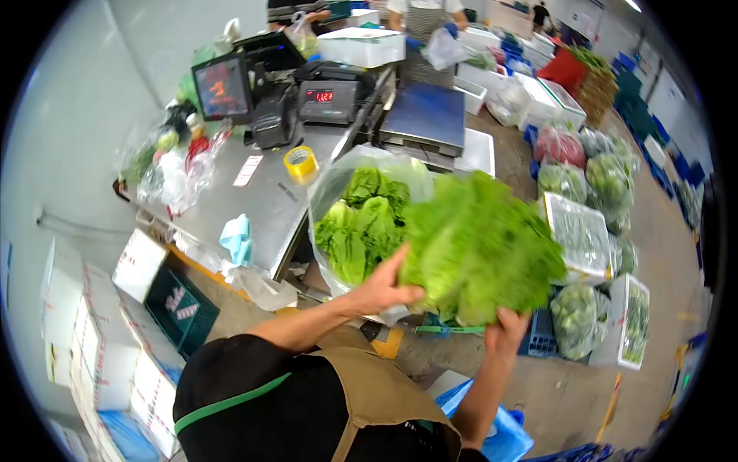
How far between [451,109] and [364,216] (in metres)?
1.062

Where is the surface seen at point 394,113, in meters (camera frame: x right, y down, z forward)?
(0.201, -0.692, 1.237)

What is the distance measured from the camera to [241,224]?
71.1cm

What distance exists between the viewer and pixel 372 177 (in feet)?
2.516

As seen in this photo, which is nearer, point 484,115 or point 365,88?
point 365,88

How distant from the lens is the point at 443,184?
0.892 ft

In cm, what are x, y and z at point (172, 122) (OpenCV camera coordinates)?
(-123.3, -73.7, 106.4)

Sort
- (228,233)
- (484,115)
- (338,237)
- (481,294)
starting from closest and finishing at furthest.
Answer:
1. (481,294)
2. (338,237)
3. (228,233)
4. (484,115)

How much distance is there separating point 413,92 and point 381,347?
1.603 m

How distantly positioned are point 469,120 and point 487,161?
0.861m

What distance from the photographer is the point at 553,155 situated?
4.124ft

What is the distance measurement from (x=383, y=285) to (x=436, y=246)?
0.085m

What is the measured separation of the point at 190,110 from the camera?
119.0 cm

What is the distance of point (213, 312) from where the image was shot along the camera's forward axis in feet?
4.409

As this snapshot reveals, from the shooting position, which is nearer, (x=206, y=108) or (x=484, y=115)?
(x=206, y=108)

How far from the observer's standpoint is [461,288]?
0.963 ft

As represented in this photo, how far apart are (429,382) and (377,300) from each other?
113.6 centimetres

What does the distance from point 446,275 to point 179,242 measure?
3.879 ft

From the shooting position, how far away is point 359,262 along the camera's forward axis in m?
0.598

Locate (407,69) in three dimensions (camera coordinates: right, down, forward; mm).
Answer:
(355, -1215, 1422)

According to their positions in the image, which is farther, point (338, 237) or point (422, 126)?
point (422, 126)

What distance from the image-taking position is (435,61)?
102.0 centimetres

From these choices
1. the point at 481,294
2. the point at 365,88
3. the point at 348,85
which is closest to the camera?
the point at 481,294
